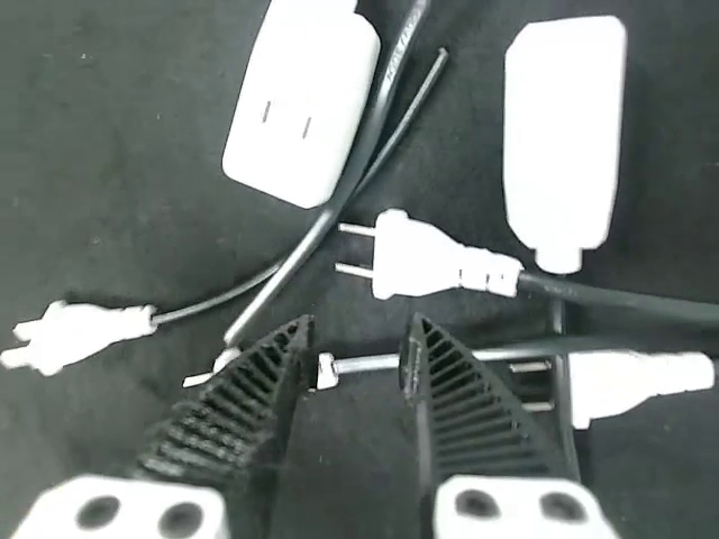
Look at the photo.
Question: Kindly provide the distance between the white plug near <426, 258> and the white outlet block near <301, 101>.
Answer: About 5.2 cm

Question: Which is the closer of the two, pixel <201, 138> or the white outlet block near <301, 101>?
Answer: The white outlet block near <301, 101>

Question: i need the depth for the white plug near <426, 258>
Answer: About 13.5 cm

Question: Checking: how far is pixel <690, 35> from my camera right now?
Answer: About 12.5 cm

